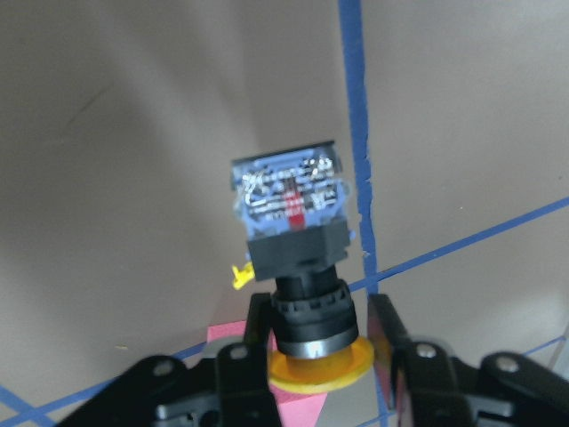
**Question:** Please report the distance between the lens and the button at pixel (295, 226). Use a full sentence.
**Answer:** Measured from the camera, the button at pixel (295, 226) is 128 mm away.

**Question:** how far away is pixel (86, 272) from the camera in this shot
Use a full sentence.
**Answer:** Seen from the camera, pixel (86, 272) lies at a depth of 212 mm.

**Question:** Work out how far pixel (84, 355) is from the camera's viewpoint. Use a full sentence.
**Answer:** Looking through the camera, pixel (84, 355) is about 250 mm away.

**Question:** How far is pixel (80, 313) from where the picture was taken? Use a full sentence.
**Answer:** The camera is separated from pixel (80, 313) by 229 mm.

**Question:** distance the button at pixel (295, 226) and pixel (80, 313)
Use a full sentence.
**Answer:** The Euclidean distance from the button at pixel (295, 226) to pixel (80, 313) measures 163 mm.

